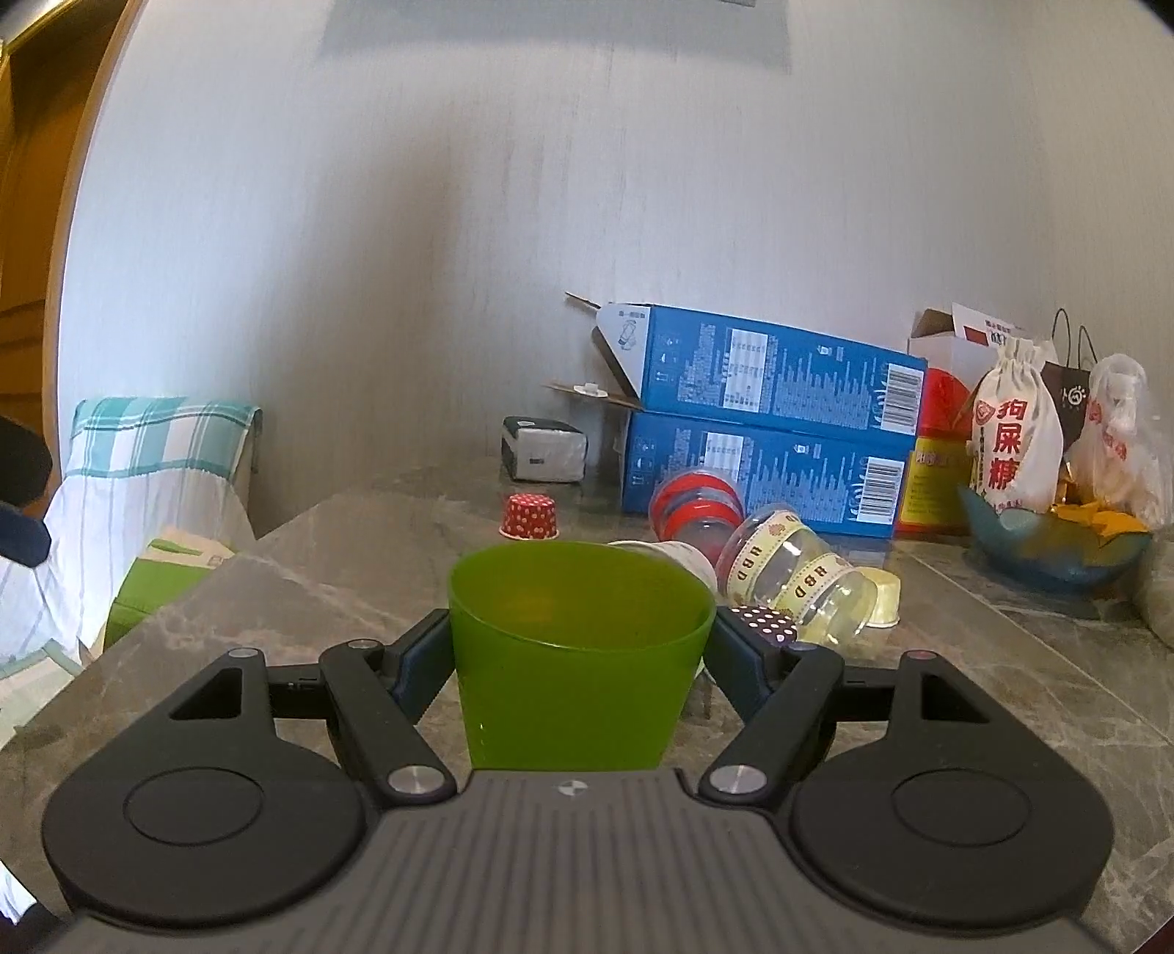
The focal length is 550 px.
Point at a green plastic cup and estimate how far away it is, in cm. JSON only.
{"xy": [577, 652], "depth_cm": 10.6}
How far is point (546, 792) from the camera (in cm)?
5.5
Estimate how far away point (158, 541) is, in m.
0.453
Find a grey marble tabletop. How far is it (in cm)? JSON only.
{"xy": [1015, 673], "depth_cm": 24.6}
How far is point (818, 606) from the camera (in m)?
0.258
